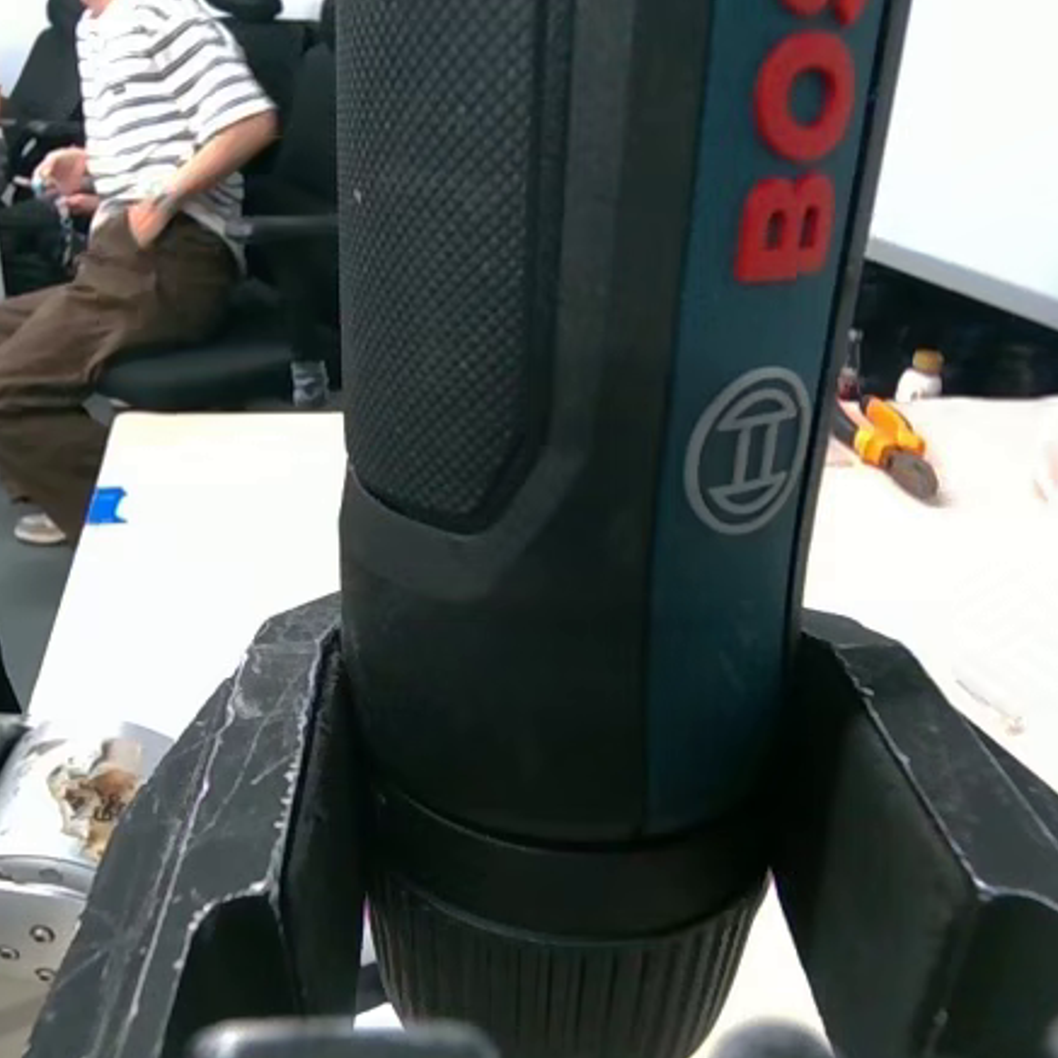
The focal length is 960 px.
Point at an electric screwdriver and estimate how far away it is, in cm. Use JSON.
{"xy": [608, 146], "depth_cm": 5.4}
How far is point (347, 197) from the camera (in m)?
0.065
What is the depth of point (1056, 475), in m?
0.584
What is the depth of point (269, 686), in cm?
7.2
